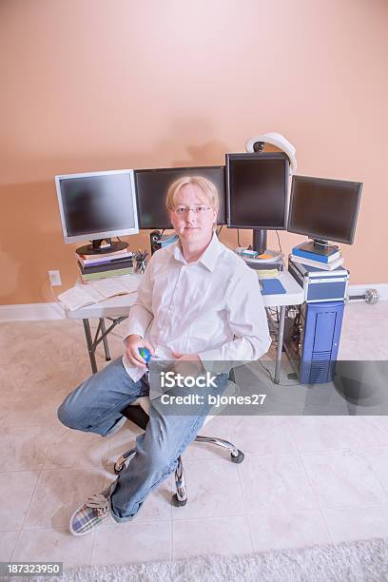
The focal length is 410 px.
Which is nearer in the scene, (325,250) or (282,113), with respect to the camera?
(325,250)

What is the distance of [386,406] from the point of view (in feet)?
6.97

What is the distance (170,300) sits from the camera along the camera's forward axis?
5.39 feet

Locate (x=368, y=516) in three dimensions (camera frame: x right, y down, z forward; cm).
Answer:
(67, 86, 158)

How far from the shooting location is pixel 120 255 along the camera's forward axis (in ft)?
7.25

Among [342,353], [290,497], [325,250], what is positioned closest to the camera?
[290,497]

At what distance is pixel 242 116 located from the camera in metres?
2.58

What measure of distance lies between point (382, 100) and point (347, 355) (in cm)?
163

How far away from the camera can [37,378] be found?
7.92 feet

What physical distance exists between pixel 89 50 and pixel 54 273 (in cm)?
141

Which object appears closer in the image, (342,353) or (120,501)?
(120,501)

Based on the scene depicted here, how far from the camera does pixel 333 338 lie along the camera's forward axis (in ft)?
7.06

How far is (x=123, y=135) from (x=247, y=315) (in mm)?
1629

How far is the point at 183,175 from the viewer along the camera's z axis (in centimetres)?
225

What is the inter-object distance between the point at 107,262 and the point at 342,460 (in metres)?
1.47

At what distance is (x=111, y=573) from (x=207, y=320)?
931 mm

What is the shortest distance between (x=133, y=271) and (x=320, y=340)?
105 cm

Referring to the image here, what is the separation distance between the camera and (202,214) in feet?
5.19

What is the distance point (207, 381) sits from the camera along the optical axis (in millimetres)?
1536

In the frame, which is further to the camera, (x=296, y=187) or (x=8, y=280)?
(x=8, y=280)

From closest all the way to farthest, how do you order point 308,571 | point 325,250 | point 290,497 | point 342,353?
point 308,571 → point 290,497 → point 325,250 → point 342,353

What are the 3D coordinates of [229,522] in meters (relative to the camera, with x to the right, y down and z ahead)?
(0.14, 0.89, 1.58)

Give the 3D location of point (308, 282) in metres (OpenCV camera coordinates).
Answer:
(0.56, -0.04, 2.02)
